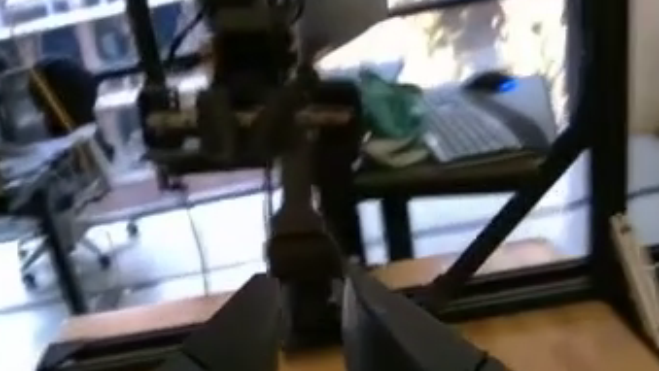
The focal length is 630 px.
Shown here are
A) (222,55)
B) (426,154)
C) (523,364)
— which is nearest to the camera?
(222,55)

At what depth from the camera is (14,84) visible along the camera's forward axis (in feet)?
10.757

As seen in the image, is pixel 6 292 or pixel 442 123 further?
pixel 6 292

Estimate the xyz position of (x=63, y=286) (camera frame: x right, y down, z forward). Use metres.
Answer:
(-1.077, 0.408, 2.421)

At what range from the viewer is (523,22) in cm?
342.7

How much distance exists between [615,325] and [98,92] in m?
2.898

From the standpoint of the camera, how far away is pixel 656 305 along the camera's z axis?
2.385 ft

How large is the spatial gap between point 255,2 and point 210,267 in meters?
2.490

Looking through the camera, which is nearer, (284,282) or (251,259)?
(284,282)

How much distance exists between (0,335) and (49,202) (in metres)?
0.860

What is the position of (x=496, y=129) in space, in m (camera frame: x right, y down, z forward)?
(0.299, -0.102, 1.194)

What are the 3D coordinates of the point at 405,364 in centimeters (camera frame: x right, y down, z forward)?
(0.8, 2.1, 7.3)

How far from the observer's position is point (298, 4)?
107.3cm

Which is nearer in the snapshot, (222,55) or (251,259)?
(222,55)

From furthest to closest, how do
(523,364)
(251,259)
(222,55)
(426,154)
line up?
1. (251,259)
2. (426,154)
3. (523,364)
4. (222,55)

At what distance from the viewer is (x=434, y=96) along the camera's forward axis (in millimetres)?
1462

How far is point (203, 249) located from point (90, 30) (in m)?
1.336

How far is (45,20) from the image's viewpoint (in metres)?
3.230

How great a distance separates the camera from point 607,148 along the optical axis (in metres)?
0.738

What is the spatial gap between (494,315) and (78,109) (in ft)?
8.917

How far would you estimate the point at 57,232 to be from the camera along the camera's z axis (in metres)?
2.324

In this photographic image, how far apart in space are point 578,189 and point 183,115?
513mm

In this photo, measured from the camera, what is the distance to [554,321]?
78.7 centimetres
